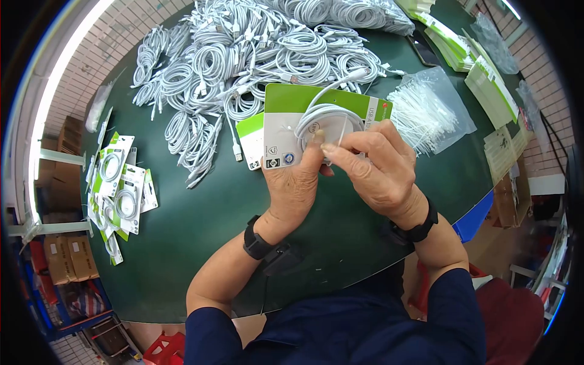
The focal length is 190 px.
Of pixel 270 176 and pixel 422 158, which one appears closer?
pixel 270 176

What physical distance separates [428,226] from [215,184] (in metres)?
0.399

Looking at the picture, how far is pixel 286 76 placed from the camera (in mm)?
300

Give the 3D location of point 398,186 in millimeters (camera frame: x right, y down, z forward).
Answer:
(105, -5, 163)

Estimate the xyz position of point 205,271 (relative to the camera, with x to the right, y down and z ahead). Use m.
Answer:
(-0.143, 0.134, 0.271)

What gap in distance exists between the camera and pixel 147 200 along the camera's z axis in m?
0.377

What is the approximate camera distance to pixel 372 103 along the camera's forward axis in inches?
8.43

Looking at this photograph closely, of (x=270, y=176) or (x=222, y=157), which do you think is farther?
(x=222, y=157)

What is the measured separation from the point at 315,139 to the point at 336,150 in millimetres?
39

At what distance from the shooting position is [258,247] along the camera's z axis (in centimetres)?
25.7

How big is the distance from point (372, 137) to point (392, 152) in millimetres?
25

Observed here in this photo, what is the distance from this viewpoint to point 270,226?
25.0cm

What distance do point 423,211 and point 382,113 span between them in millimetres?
152

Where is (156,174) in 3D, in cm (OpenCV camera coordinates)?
(-34.3, -4.2, 38.7)

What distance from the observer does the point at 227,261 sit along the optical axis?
10.49 inches

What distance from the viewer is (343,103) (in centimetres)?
20.7

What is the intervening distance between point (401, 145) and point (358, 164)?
54 millimetres

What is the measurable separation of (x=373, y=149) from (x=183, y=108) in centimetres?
39.5

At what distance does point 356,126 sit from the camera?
18.8 cm

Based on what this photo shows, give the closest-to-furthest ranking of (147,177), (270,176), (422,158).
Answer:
(270,176)
(422,158)
(147,177)

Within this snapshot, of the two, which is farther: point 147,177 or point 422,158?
point 147,177

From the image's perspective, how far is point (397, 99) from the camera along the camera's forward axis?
1.022 feet

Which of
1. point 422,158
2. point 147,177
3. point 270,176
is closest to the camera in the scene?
point 270,176
